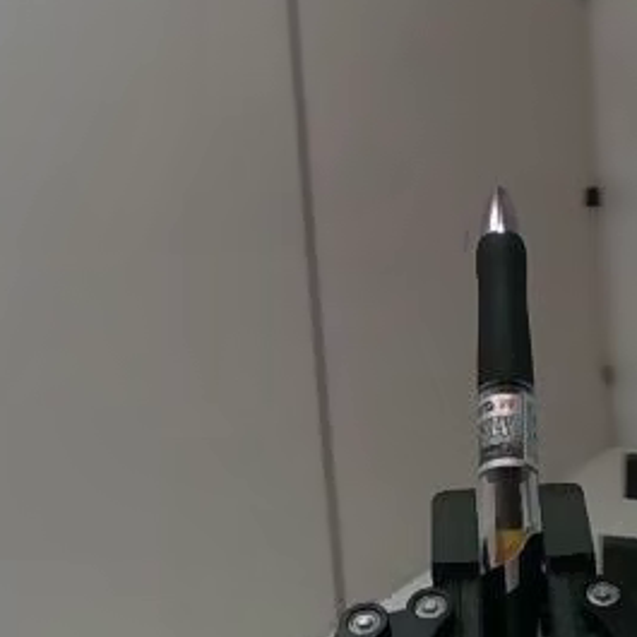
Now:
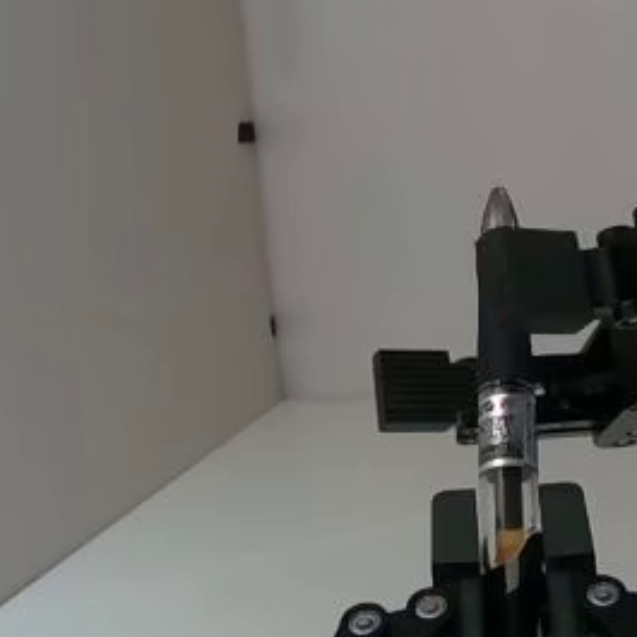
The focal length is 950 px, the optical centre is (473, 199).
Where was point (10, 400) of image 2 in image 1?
[396, 423]
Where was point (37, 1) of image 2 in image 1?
[432, 89]
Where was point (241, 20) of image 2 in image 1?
[590, 95]
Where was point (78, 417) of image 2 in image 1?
[444, 443]
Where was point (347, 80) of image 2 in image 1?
out of view
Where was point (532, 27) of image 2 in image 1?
out of view
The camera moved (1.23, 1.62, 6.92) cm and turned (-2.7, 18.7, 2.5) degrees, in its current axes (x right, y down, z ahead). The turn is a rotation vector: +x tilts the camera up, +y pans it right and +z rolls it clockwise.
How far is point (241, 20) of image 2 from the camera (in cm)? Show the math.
In image 1: (590, 95)
Lens distortion: small
Without the rotation = (590, 95) rotated by (2.7, -18.7, -2.5) degrees = (271, 49)
Parallax in x = 271 - 241 = 30 px
Pixels from centre = 271 - 473 = -202 px
Depth = (focal length * move right - pixels from centre * move ahead) / parallax = (950 * 1.23 - (-202) * 6.92) / 30 = (1168.5 - (-1397.84)) / 30 = 2566.34 / 30 = 85.5 cm
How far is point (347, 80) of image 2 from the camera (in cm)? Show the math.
In image 1: out of view, so can't triangulate
Depth: about 84.5 cm
